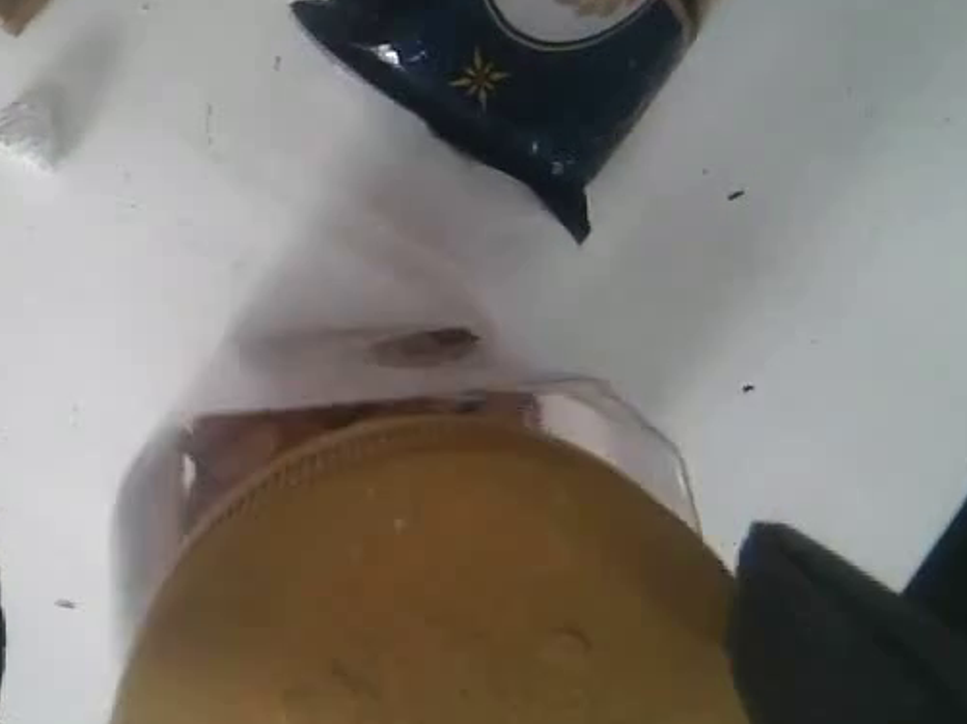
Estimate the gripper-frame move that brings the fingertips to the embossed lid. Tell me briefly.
You'd move 0.008 m right, 0.003 m down and 0.003 m back.

